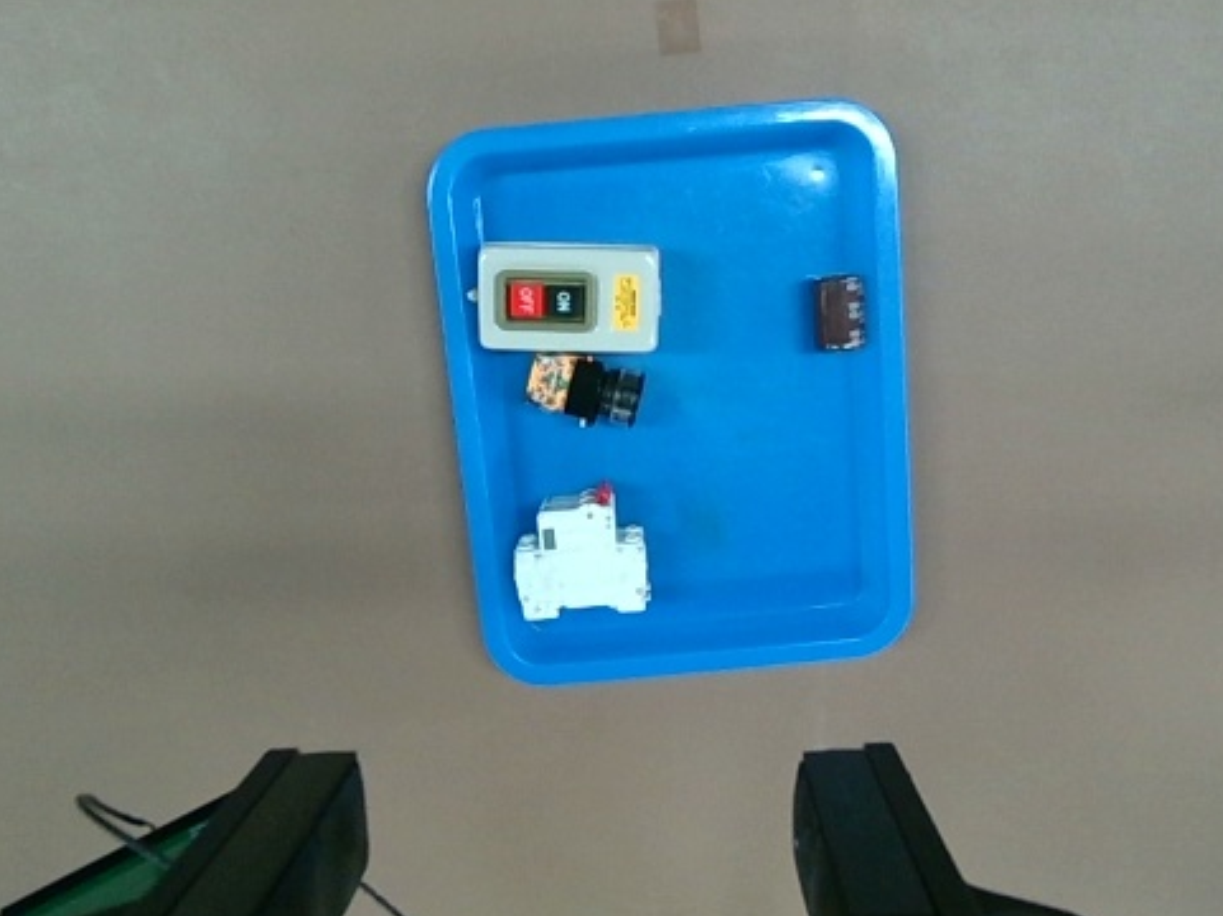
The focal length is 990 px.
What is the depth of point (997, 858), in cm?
67.3
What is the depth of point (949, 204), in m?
0.582
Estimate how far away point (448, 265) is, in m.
0.557
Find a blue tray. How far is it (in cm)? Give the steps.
Position in the image: (756, 466)
Endpoints: (655, 114), (705, 669)
Span in the image = sqrt((705 - 655)^2 + (669 - 114)^2) = 557 px
True span: about 33.0 cm
Distance from the camera = focal length * true span / span in the image = 990 * 33.0 / 557 = 58.7 cm
